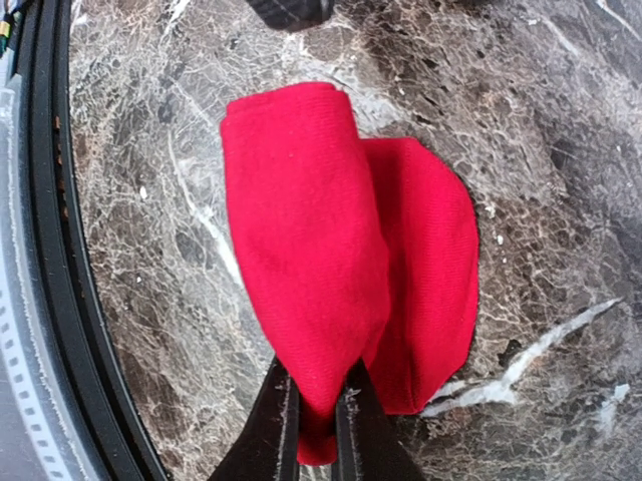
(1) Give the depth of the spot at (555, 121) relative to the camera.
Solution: about 82 millimeters
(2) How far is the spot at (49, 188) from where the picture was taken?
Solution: about 144 millimeters
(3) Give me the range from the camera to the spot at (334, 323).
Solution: about 64 millimeters
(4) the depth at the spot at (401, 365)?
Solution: about 87 millimeters
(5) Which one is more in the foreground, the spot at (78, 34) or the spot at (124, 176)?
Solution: the spot at (124, 176)
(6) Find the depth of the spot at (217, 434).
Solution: about 110 millimeters
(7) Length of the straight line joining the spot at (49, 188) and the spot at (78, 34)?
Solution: about 99 millimeters
